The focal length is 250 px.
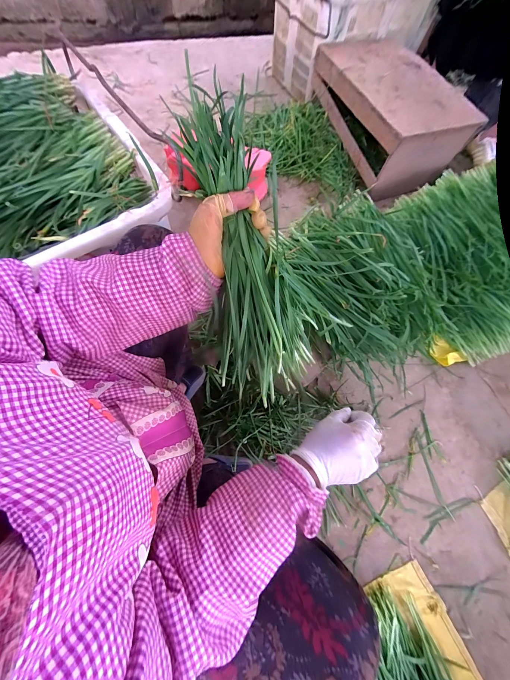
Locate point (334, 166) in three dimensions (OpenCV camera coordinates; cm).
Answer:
(33.5, -73.2, 104.3)

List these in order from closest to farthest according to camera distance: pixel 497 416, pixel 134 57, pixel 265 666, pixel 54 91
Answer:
pixel 265 666 → pixel 54 91 → pixel 497 416 → pixel 134 57

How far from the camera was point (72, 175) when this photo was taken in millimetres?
484

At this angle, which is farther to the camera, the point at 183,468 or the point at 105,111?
the point at 105,111

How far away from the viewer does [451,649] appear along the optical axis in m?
0.55

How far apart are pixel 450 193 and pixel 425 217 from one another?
0.377ft

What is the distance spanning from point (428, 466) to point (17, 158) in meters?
1.20

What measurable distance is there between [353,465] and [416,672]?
602 millimetres

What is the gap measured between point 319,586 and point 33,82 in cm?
97.3

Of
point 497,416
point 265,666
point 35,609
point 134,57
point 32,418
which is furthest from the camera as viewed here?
point 134,57

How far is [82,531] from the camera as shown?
5.50 inches

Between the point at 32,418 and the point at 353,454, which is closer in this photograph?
the point at 32,418

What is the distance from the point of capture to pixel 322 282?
53.0cm

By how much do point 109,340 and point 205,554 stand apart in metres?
0.28

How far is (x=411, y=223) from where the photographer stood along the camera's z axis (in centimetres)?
84.7

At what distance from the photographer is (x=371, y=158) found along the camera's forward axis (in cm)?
114.1

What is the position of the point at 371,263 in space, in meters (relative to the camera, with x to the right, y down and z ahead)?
(0.245, -0.162, 0.521)

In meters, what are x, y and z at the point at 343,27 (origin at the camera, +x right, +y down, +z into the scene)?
(0.350, -1.230, 0.973)

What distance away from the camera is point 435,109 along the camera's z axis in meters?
0.85

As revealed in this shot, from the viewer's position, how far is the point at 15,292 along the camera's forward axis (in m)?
0.25

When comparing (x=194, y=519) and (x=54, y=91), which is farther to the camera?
(x=54, y=91)

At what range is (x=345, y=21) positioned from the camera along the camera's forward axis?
95.4 cm

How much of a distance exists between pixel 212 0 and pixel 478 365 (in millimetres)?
2389
